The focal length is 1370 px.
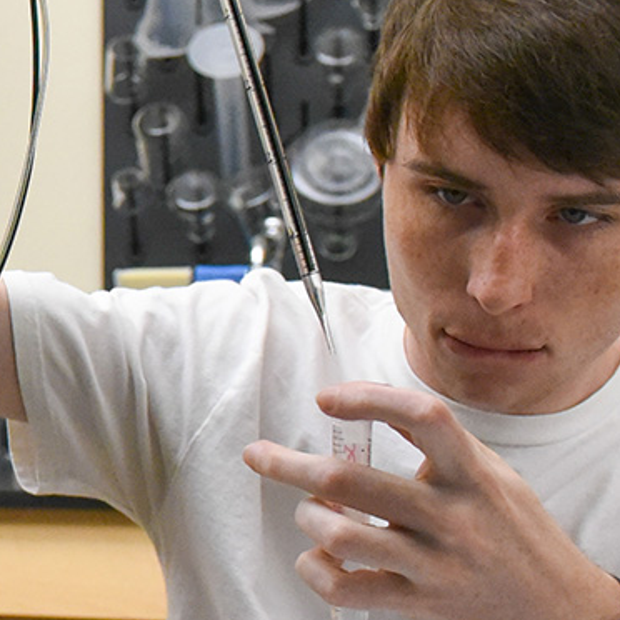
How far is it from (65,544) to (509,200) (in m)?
1.20

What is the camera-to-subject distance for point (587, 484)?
109 centimetres

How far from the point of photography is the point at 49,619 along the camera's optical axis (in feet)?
8.06

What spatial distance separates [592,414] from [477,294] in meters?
0.21

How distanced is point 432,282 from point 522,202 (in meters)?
0.09

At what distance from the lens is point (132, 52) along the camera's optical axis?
2.61 metres

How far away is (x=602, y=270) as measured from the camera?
39.9 inches

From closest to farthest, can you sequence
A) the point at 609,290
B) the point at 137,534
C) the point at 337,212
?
the point at 609,290 < the point at 137,534 < the point at 337,212

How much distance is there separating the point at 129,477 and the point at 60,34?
1.71 m

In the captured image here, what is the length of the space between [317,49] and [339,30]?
0.05 meters

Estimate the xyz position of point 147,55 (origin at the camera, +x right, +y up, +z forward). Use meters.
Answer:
(-0.30, 0.47, 2.60)

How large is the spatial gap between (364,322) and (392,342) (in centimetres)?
5

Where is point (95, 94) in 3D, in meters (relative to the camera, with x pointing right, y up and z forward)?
(-0.41, 0.41, 2.68)

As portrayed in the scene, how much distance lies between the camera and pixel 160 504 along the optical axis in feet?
3.88

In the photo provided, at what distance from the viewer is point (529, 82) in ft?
3.19

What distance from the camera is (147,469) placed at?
118cm

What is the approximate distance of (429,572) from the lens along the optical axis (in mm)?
778

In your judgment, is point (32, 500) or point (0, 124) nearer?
point (32, 500)

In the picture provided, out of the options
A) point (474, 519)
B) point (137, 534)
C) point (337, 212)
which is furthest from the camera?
point (337, 212)

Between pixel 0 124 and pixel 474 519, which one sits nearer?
pixel 474 519

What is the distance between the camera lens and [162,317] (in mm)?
1183

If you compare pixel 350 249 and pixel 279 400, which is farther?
pixel 350 249

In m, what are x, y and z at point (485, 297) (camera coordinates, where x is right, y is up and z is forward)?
(0.12, 0.01, 0.96)
